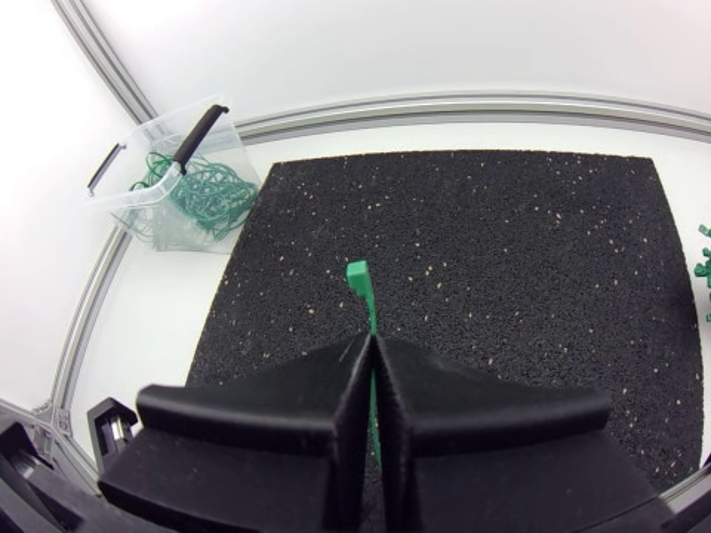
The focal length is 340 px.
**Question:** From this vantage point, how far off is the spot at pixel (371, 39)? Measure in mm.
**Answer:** Somewhere near 432 mm.

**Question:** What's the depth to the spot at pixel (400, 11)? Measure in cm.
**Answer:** That's 37.7 cm.

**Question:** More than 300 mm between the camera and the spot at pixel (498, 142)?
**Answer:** Yes.

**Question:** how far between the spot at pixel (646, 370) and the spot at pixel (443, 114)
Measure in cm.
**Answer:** They're about 45.5 cm apart.

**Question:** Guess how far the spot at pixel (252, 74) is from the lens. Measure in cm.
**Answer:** It's 52.9 cm away.

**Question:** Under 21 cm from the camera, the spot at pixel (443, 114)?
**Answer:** No.

